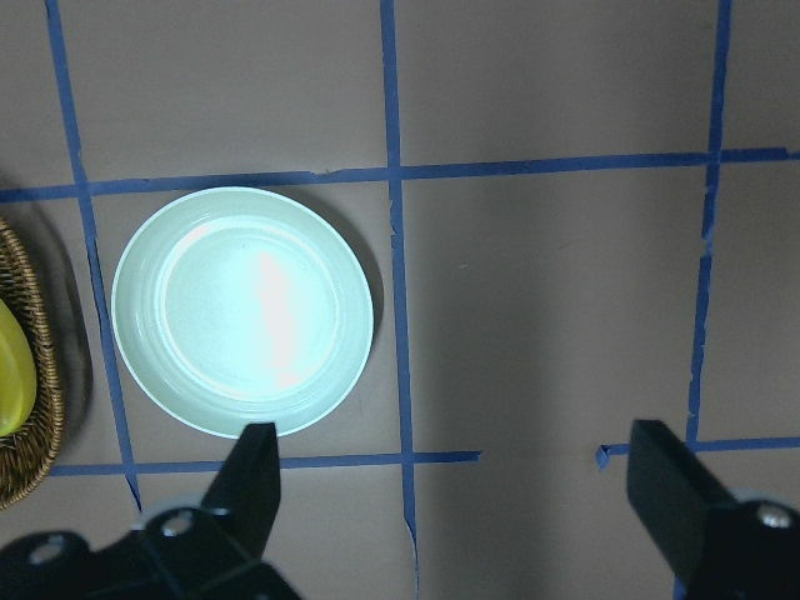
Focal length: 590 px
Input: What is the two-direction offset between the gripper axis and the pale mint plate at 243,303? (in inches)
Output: Left by 5.8 in, down by 1.1 in
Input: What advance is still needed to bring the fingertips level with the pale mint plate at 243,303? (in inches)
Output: 11.6 in
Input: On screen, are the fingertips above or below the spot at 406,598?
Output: Above
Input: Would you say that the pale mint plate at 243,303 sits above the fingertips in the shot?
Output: Yes
